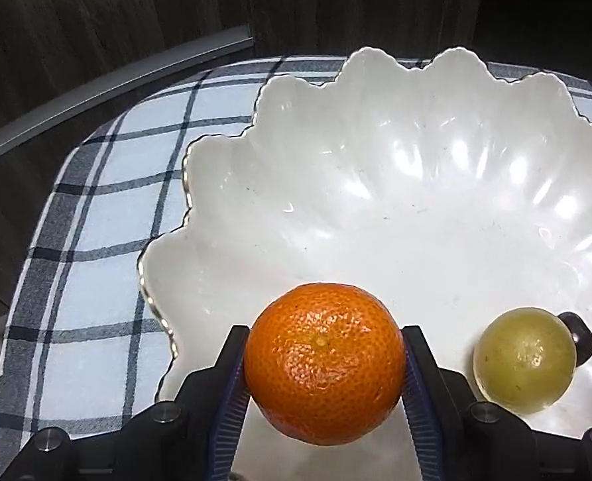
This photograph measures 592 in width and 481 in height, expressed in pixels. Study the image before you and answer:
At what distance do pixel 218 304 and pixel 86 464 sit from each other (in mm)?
109

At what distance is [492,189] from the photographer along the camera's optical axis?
0.235 m

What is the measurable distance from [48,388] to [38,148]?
413mm

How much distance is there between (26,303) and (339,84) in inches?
9.15

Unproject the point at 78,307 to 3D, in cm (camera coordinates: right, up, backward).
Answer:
(-12.9, -3.9, -21.4)

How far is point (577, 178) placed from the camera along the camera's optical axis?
208 mm

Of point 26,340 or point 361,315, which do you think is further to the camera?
point 26,340

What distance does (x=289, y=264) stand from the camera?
0.213m

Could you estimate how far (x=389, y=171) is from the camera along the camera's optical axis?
0.240 m

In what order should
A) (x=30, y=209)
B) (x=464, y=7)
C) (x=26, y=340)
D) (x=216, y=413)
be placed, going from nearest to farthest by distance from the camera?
1. (x=216, y=413)
2. (x=26, y=340)
3. (x=30, y=209)
4. (x=464, y=7)

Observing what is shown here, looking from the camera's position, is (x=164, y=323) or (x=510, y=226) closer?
(x=164, y=323)

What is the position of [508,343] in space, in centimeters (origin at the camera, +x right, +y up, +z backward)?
(8.3, -4.1, -14.2)

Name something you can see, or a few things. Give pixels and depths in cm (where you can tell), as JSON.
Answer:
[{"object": "mandarin", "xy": [323, 364], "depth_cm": 9.1}, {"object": "green grape", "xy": [523, 368], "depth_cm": 13.6}, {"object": "white scalloped bowl", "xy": [396, 193], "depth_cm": 23.9}, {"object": "small dark grape", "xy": [579, 338]}]

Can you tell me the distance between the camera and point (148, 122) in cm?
30.3

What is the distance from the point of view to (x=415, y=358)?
0.324ft

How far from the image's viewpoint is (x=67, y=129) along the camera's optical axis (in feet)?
1.555

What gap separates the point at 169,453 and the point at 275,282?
0.138 meters

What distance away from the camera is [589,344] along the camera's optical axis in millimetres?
157
